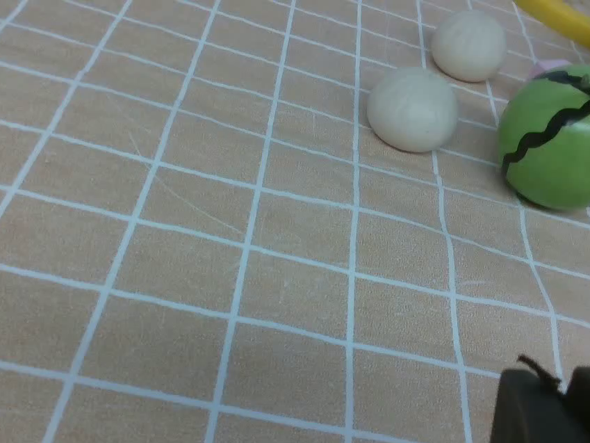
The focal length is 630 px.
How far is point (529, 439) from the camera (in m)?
0.094
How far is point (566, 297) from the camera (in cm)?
30.6
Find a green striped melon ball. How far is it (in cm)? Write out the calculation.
Pixel: (573, 131)
Edge pixels: (574, 65), (574, 209)
Size in the image = 209 − 65 = 144 px
True size ≈ 7.3 cm
Distance from the camera = focal length × true size ÷ size in the image = 630 × 7.3 ÷ 144 = 31.9 cm
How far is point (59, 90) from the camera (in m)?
0.303
